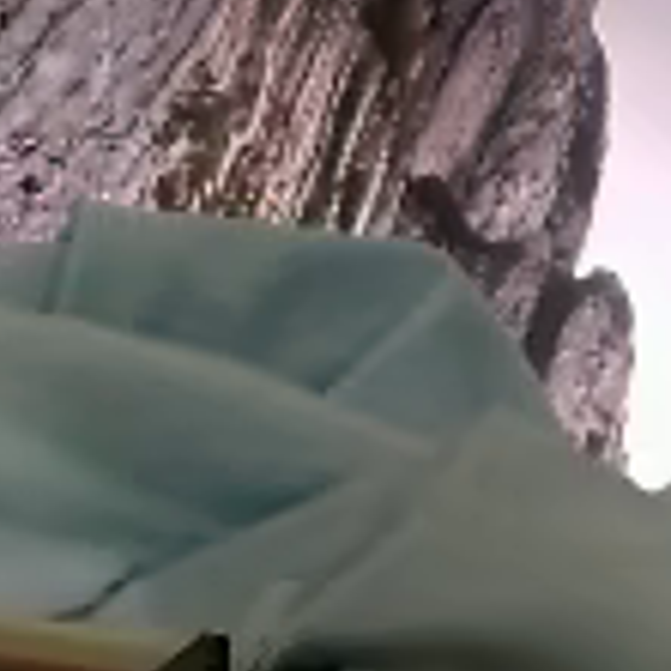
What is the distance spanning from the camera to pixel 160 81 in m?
0.58

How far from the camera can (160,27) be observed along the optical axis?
1.931 feet

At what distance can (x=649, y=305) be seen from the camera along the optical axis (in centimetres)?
60.7

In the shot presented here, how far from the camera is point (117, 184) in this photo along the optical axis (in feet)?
1.82

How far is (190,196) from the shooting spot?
56.5 centimetres

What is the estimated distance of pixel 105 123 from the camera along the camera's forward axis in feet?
1.85

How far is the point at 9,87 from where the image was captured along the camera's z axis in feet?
1.82

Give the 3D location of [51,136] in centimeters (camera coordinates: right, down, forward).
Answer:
(-11.3, -8.0, 55.2)

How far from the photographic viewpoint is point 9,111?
0.55 m

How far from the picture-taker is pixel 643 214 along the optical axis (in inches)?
24.42

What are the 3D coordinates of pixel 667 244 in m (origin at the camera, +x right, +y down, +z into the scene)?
(0.138, -0.037, 0.616)
